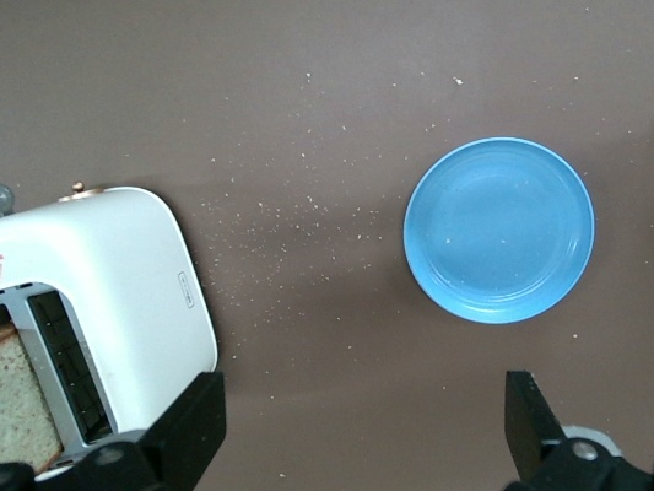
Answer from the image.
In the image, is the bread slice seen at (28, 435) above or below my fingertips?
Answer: Below
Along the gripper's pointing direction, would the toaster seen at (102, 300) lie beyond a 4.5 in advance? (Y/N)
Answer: Y
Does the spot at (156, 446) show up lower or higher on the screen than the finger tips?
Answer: Lower
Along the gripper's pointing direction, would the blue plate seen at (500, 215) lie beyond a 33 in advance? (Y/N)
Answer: N
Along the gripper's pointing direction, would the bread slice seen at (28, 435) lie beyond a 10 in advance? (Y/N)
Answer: N
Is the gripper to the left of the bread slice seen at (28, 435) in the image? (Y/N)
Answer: N
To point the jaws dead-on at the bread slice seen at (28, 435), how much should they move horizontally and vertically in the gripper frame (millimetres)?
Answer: Left: 266 mm; down: 129 mm
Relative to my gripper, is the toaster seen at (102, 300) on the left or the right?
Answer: Left
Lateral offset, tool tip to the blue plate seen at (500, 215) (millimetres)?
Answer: Right: 120 mm
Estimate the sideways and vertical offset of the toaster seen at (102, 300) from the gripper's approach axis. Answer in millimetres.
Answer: Left: 215 mm; down: 30 mm
